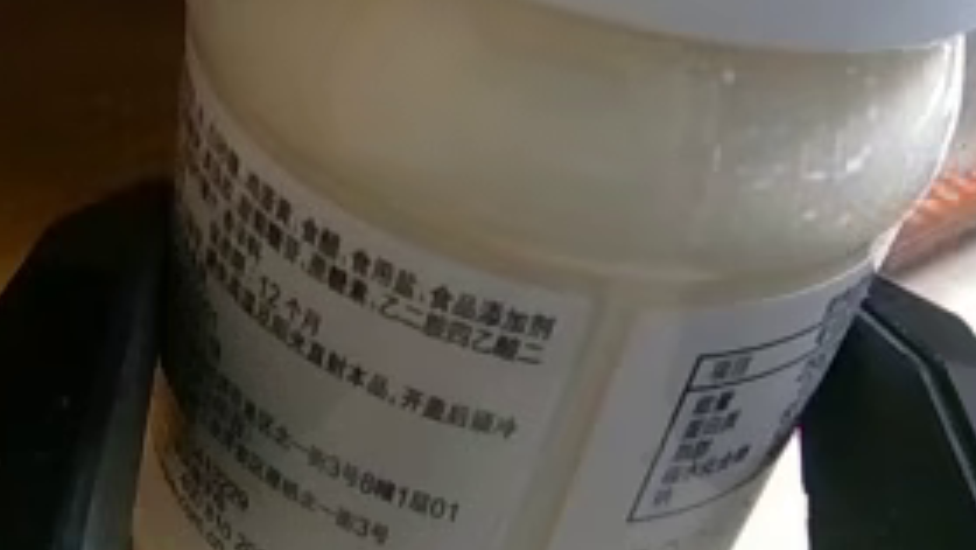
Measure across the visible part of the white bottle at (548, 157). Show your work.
Real size ≈ 4.5 cm
Opposite edges: (188, 5), (862, 289)
Size in the image = sqrt((862 - 188)^2 + (289 - 5)^2) = 731 px
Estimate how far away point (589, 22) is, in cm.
7.1
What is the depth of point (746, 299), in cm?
8.0
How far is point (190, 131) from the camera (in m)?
0.091
